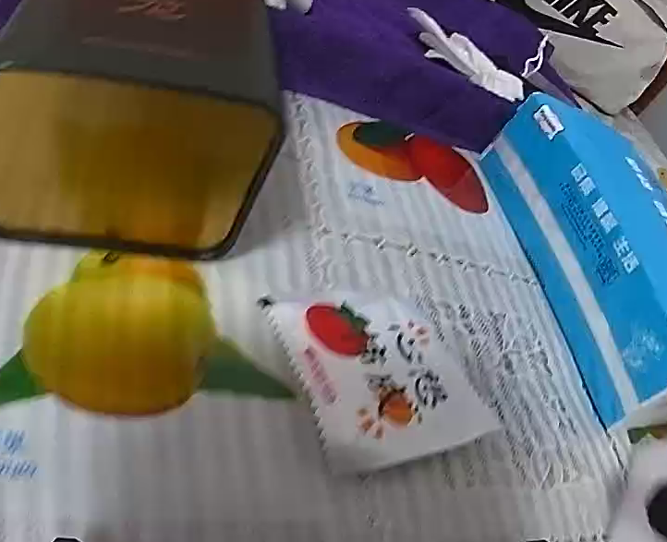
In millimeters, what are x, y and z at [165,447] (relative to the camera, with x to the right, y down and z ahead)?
(-42, 43, 133)

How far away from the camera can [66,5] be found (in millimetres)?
132

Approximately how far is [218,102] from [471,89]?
18.2 cm

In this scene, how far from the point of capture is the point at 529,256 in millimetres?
263

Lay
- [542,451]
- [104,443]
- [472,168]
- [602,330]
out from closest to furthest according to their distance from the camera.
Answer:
1. [104,443]
2. [542,451]
3. [602,330]
4. [472,168]

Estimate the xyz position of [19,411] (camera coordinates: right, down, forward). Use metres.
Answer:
(-0.077, 0.032, 0.122)

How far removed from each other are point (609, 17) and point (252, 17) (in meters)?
0.442

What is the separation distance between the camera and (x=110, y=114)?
128 millimetres

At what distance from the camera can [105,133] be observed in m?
0.132

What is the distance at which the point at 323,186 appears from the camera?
22.8 centimetres

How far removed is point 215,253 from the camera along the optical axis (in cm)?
17.8

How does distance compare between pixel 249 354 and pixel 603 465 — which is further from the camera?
pixel 603 465

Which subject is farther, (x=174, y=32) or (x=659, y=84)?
(x=659, y=84)

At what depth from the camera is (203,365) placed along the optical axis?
0.504 ft

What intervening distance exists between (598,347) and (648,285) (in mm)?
37

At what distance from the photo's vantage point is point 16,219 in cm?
14.8

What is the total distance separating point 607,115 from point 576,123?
0.347 metres

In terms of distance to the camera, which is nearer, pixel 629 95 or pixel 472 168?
pixel 472 168

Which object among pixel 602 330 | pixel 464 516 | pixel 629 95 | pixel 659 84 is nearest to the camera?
pixel 464 516

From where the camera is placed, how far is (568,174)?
0.243 metres

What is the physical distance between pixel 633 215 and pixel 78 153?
212mm

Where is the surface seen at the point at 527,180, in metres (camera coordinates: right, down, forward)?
(0.095, -0.047, 0.268)

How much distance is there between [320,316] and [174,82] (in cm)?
8.6
